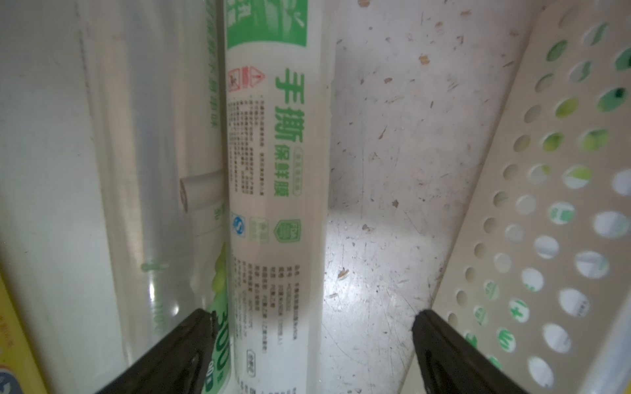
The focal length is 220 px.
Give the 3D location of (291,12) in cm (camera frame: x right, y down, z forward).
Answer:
(-0.8, -5.9, 7.6)

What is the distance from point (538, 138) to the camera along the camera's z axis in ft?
0.351

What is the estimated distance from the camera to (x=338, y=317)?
15.3cm

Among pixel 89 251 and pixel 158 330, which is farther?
pixel 89 251

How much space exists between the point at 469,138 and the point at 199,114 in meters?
0.152

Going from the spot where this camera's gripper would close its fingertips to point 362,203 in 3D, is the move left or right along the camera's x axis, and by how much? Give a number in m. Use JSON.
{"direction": "right", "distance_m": 0.031}

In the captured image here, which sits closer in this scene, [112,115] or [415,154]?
[112,115]

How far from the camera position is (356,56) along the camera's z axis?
0.408 feet

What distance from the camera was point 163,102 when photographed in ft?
0.270

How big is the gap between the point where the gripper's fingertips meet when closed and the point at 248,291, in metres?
0.031

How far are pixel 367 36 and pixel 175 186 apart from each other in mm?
122

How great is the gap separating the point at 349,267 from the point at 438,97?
113mm

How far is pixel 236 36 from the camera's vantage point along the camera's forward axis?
8.0 centimetres

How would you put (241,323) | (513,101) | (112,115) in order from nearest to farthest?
(112,115) → (241,323) → (513,101)

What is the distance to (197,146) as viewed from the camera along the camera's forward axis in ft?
0.298

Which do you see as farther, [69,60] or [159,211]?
[69,60]

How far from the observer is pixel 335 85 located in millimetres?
126

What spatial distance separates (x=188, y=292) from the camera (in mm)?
97

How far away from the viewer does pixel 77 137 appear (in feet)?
0.394

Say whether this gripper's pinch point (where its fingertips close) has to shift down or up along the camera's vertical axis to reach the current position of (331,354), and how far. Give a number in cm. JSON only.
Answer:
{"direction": "down", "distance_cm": 5.7}

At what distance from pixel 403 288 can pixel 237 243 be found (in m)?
0.119

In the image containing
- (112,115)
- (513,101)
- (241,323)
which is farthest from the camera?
(513,101)

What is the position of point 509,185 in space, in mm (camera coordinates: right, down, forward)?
(103, -5, 117)

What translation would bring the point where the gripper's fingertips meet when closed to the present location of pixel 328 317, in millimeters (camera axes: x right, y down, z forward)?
(9, 28, 57)

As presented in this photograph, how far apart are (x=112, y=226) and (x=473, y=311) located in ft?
0.581

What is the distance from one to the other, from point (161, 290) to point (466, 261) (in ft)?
0.530

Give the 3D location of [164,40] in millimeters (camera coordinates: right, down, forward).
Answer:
(-55, -53, 80)
